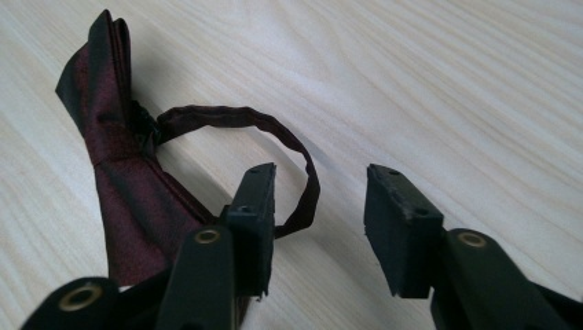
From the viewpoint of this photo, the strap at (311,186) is 14.0 cm away.
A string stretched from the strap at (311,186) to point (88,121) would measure 10.4 cm.
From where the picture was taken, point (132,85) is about 16.3 cm away.
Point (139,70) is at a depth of 16.5 cm.
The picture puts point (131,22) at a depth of 17.5 cm.
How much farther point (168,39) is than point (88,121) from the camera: 3.7 cm.
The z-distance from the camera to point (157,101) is 16.0 cm.
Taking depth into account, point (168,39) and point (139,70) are 2.4 cm apart.
